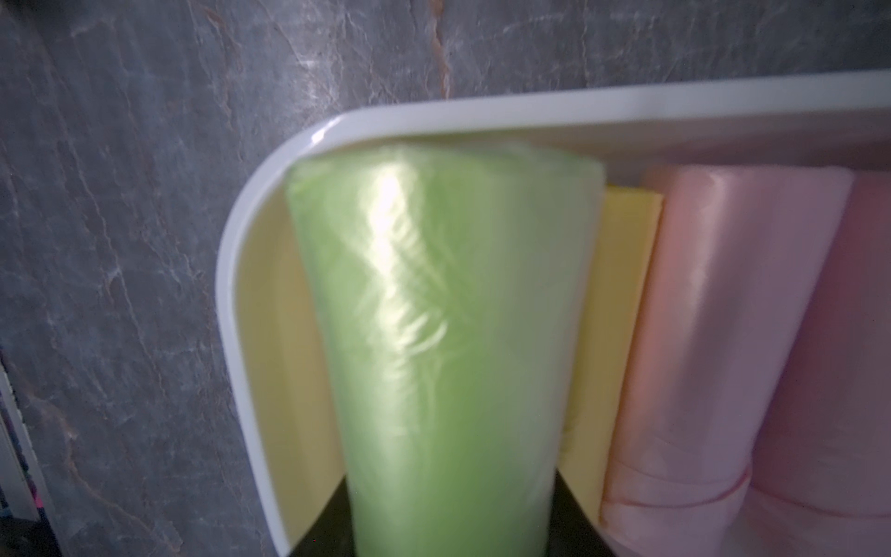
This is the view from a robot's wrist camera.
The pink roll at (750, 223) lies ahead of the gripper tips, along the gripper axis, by 1.4 cm.
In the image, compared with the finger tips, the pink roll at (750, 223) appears higher.
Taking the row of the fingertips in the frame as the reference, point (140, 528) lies below it.
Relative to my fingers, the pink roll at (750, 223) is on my right.
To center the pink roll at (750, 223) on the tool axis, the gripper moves 7.6 cm right and 6.3 cm up.
